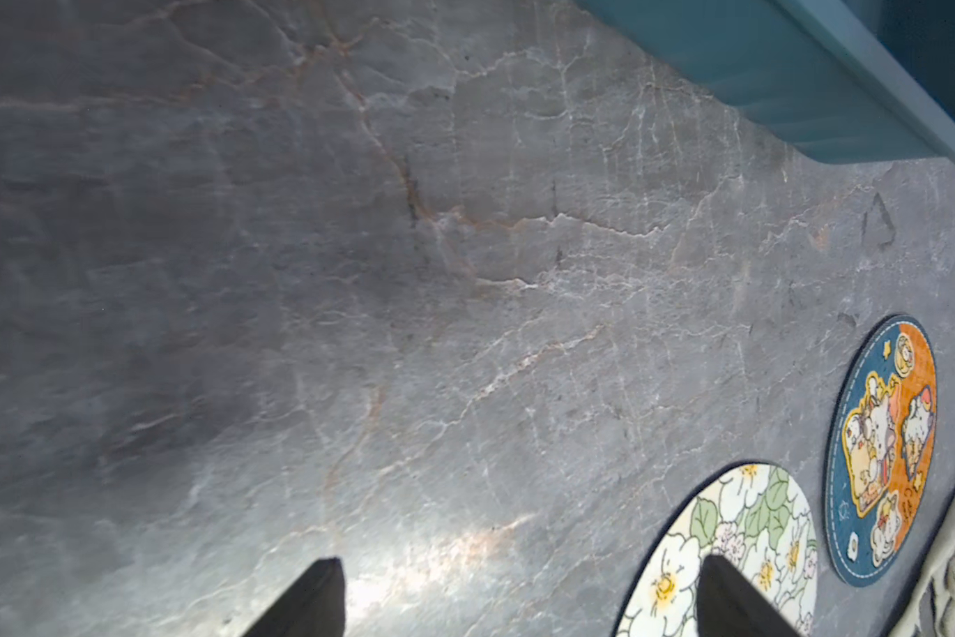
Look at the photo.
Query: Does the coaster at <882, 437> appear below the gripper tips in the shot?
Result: no
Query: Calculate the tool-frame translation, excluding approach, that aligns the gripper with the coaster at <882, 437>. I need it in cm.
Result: right: 25.6 centimeters / down: 12.3 centimeters
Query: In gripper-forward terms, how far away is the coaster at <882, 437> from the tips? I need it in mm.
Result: ~189 millimeters
